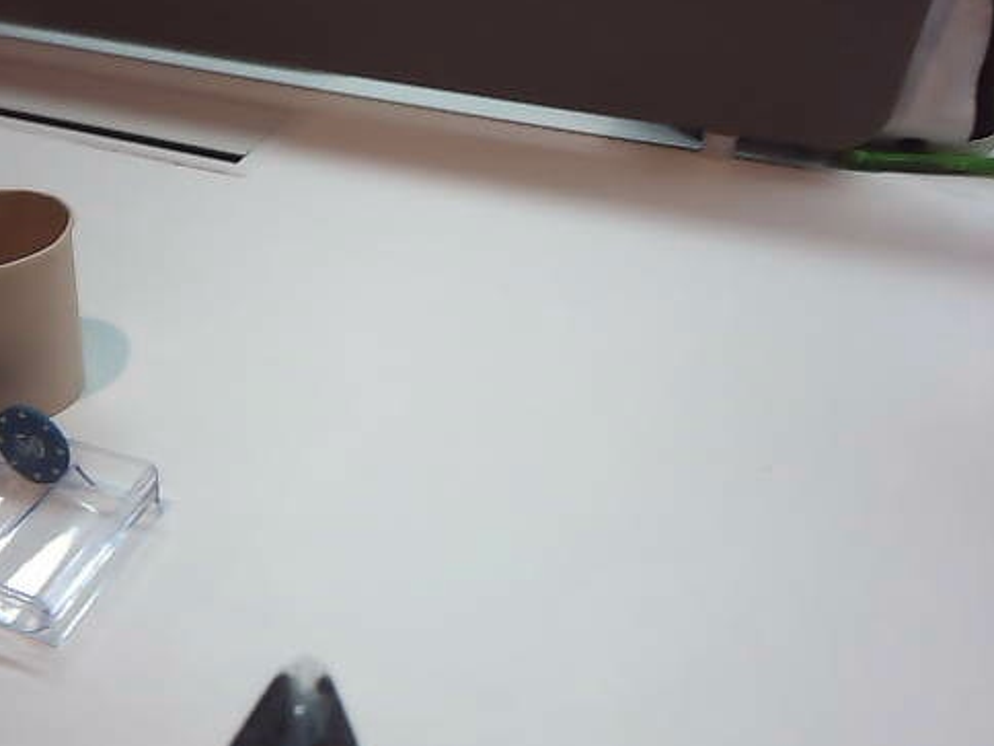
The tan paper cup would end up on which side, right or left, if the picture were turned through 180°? Right
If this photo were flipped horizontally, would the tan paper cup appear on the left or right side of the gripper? Right
